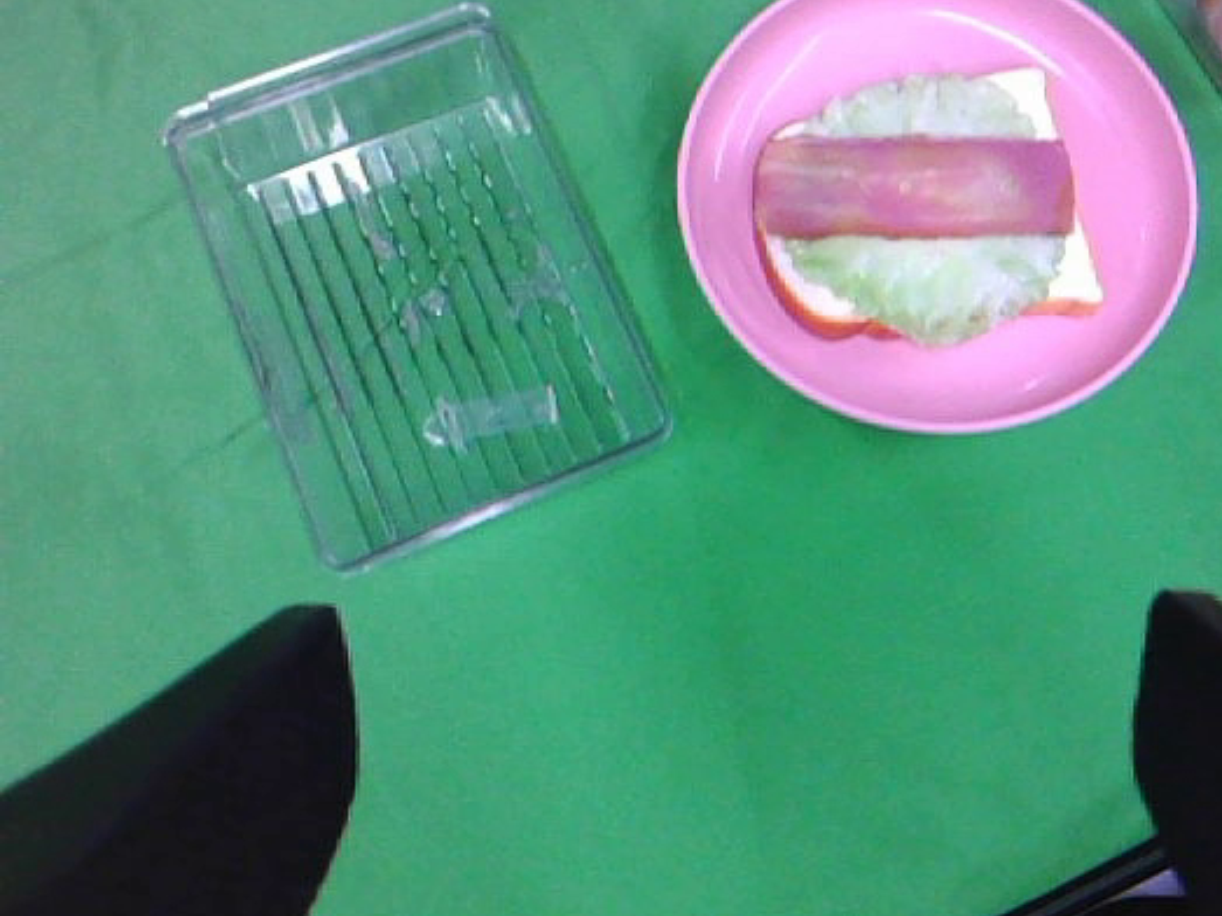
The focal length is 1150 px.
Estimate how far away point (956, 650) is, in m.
0.45
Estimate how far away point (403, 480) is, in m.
0.46
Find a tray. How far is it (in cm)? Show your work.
Location: (449, 358)
Edge pixels: (332, 53), (504, 508)
Size in the image = sqrt((504 - 332)^2 + (508 - 53)^2) = 486 px
Actual size: about 19.0 cm
Distance from the camera = focal length * actual size / size in the image = 1150 * 19.0 / 486 = 45.0 cm
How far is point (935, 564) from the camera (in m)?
0.46
